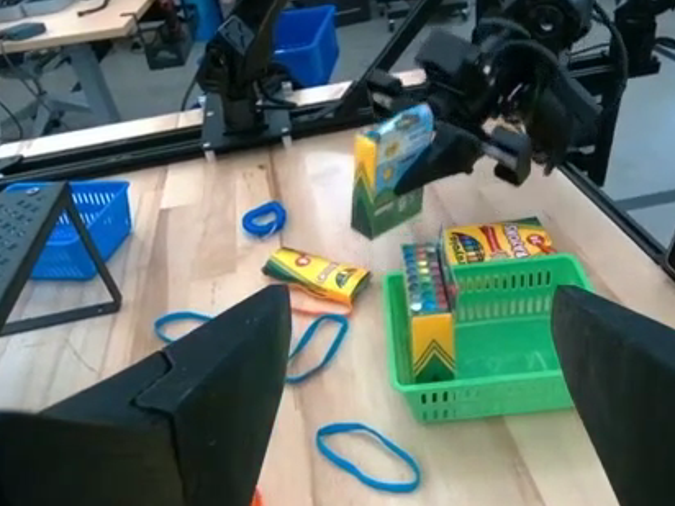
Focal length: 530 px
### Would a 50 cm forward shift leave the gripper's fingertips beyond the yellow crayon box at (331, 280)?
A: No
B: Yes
B

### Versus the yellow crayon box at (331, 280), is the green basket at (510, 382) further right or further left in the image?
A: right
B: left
A

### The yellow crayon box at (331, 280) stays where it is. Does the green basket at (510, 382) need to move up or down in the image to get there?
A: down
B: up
B

